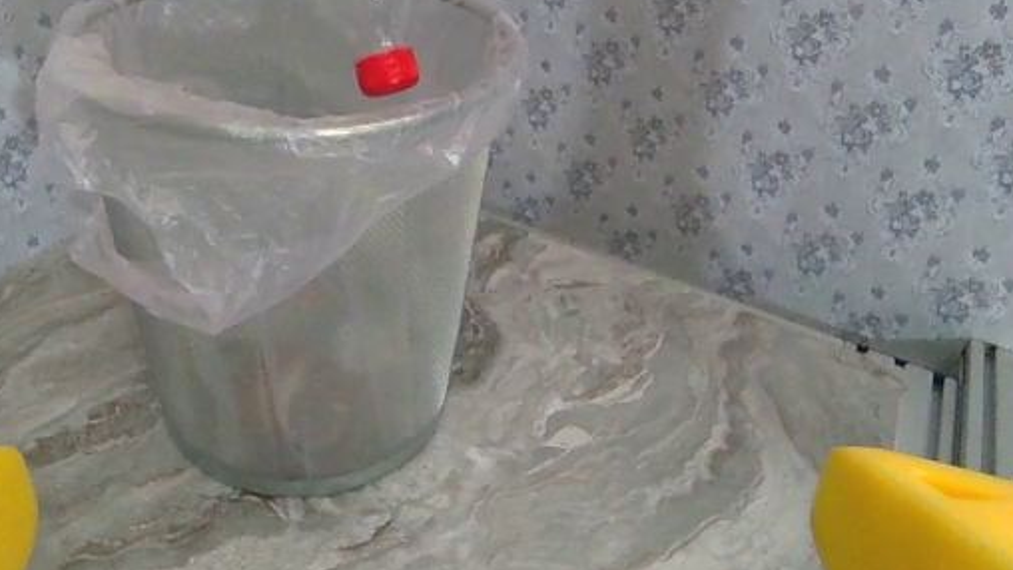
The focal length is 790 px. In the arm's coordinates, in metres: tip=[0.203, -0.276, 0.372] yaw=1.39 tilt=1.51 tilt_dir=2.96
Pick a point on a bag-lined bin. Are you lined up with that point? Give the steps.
Bag-lined bin: at (282, 317)
Going straight down, the gripper lands: below the image
Gap right in the image ≈ -0.067 m
Gap up in the image ≈ 0.266 m
Image right, in the arm's axes = (cos(yaw), sin(yaw)) = (cos(1.39), sin(1.39)) = (0.180, 0.984)
Image up, in the arm's axes = (-sin(yaw), cos(yaw)) = (-0.984, 0.180)
Move = gap right × image right + gap up × image up = -0.067 × (0.180, 0.984) + 0.266 × (-0.984, 0.180) = (-0.274, -0.018) m
New position = tip + move = (0.203, -0.276) + (-0.274, -0.018) = (-0.071, -0.294) m
Length of the move = √((-0.274)² + (-0.018)²) = 0.275 m
Lined up (within 0.02 m)? 0.275 ≥ 0.02, so no
